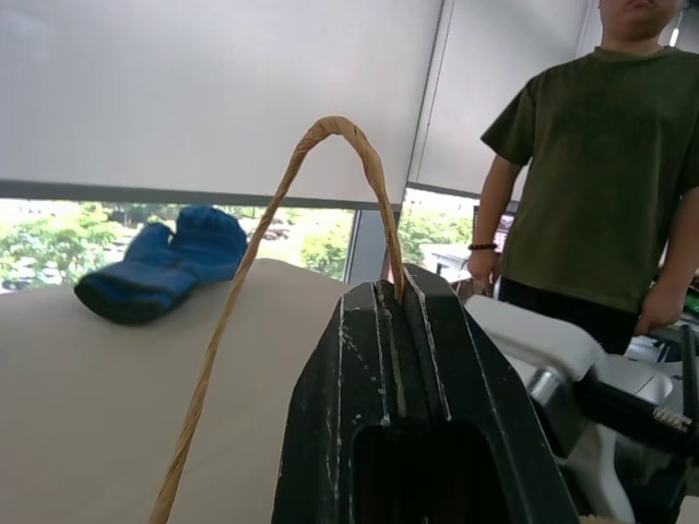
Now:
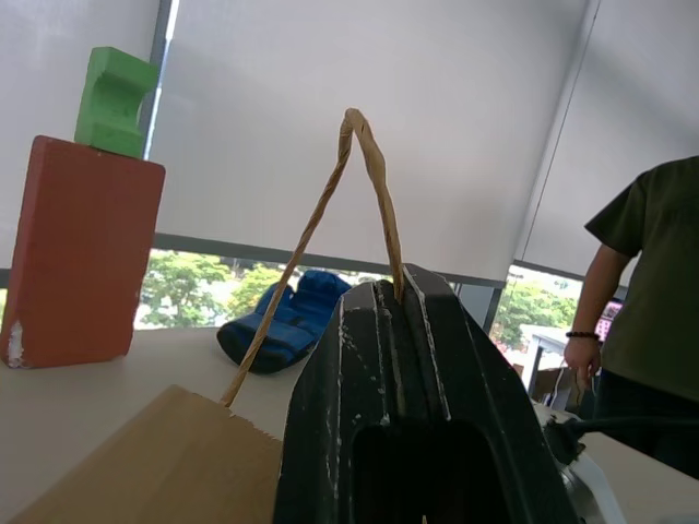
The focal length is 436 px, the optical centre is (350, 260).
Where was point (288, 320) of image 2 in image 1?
[166, 263]
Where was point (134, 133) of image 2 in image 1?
out of view
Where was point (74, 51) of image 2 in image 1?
out of view
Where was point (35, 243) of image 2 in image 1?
out of view
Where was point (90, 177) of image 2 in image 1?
out of view
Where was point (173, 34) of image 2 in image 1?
out of view
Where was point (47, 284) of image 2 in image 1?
out of view
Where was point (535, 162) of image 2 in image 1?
[423, 80]
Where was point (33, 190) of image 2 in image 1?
out of view
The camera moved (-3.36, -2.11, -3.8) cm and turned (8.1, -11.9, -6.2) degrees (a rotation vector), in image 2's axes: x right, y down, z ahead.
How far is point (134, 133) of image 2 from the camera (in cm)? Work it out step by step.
Same point in image 1: out of view, so can't triangulate
Estimated depth ≈ 43.1 cm
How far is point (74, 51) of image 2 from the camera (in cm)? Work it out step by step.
Same point in image 1: out of view, so can't triangulate
Estimated depth ≈ 59.7 cm
